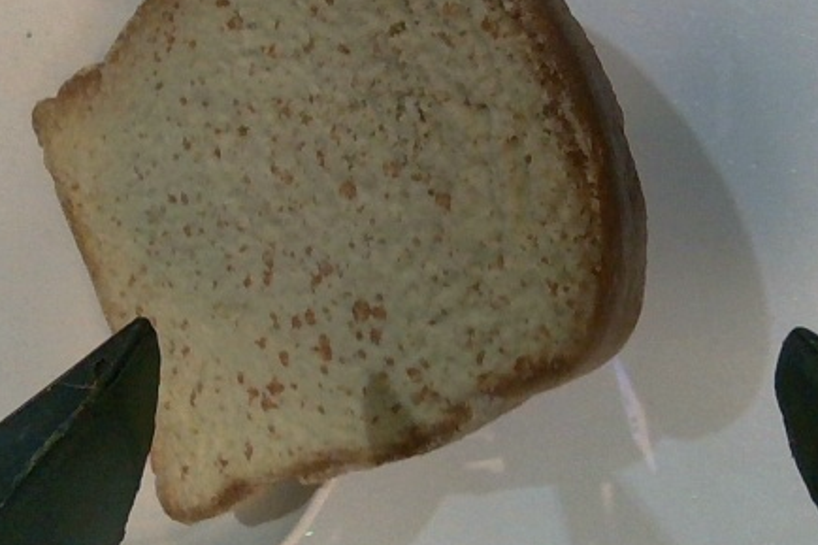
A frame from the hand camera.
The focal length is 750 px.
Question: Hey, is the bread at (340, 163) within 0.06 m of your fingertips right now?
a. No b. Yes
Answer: b

